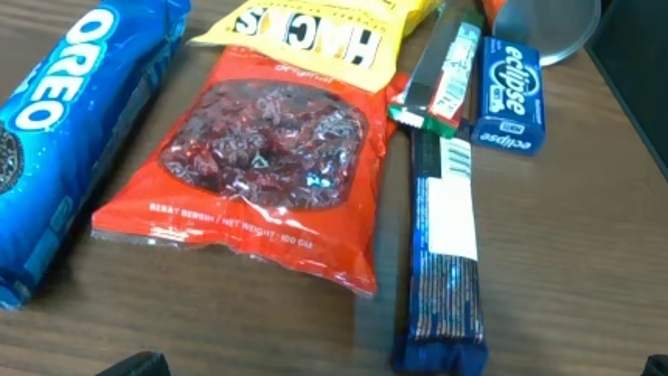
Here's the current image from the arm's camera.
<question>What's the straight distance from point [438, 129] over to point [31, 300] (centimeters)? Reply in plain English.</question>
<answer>Around 19.1 centimetres, point to point.</answer>
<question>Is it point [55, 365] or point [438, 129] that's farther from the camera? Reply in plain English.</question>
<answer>Point [438, 129] is deeper.</answer>
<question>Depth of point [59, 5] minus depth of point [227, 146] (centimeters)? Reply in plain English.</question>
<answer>9.7 centimetres, approximately.</answer>
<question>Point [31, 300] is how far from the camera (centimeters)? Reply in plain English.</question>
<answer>The camera is 21.1 centimetres from point [31, 300].</answer>
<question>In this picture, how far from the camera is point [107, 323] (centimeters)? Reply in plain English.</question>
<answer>Roughly 20.7 centimetres.</answer>
